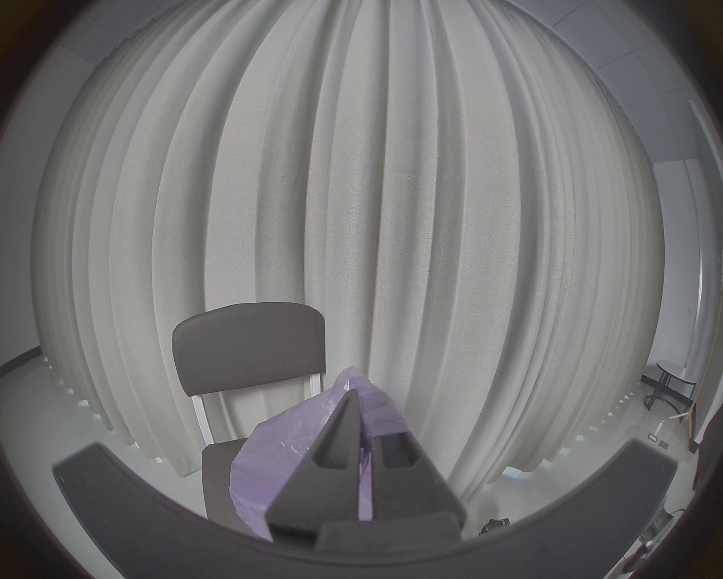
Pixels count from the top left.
Prompt: Point (x=464, y=446) is how far from point (x=274, y=328)? Report lengths in cm. Answer in JSON.
Response: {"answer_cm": 61.3}

Prompt: Point (x=473, y=351) is how far from point (x=337, y=313)? Report lengths in cm. Answer in JSON.
Response: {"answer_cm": 34.0}

Prompt: Point (x=533, y=330) is how far from point (x=459, y=219)? Report lengths in cm. Answer in JSON.
Response: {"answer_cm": 33.5}

